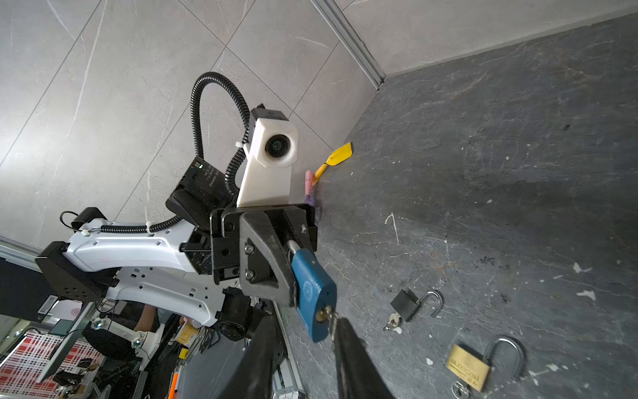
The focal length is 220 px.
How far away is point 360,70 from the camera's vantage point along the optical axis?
79.1 centimetres

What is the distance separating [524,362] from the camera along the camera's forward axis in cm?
22.1

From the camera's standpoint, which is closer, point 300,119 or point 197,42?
point 197,42

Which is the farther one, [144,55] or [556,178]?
[144,55]

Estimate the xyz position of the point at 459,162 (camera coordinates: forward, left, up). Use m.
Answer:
(0.383, -0.267, 0.061)

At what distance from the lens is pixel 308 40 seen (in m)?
0.707

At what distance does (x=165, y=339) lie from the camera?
45.57 inches

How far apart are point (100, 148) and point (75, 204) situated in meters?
0.163

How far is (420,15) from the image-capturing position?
53.2 centimetres

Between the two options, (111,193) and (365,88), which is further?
(365,88)

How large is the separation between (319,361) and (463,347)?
23.7cm

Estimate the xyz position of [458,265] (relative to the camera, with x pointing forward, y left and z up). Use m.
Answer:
(0.307, -0.212, -0.085)

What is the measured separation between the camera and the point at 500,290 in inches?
10.25

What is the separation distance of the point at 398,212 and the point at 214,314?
1.349 ft

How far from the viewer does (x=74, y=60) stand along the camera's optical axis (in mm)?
535

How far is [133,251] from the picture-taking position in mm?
314

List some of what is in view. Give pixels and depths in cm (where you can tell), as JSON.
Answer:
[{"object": "blue padlock", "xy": [312, 293], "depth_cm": 12.2}, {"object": "silver key", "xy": [331, 319]}]

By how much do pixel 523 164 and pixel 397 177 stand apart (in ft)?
0.653
